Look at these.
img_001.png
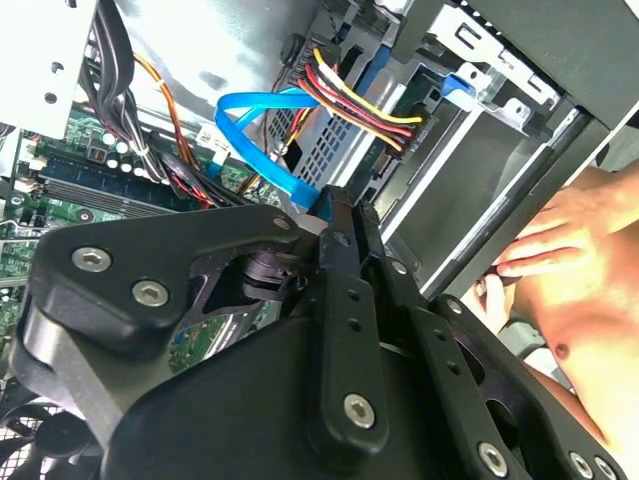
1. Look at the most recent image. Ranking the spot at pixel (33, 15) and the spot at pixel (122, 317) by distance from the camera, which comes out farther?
Looks like the spot at pixel (33, 15).
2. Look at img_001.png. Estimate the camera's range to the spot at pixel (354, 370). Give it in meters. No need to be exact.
The depth is 0.07 m.
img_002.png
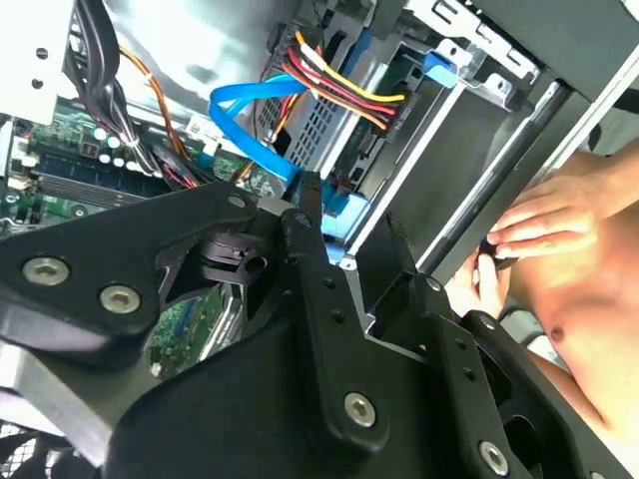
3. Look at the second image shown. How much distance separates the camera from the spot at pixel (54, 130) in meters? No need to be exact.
Its depth is about 0.26 m.
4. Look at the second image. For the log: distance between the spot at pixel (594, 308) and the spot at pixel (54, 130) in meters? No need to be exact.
I'd say 0.73 m.
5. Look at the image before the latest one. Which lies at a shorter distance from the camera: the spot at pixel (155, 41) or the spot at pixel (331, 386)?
the spot at pixel (331, 386)
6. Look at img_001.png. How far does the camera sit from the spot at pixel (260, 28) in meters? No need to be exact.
It's 0.28 m away.
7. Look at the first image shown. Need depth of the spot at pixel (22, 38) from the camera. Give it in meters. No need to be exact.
About 0.11 m from the camera.
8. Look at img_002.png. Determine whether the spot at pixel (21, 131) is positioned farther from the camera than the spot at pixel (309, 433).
yes
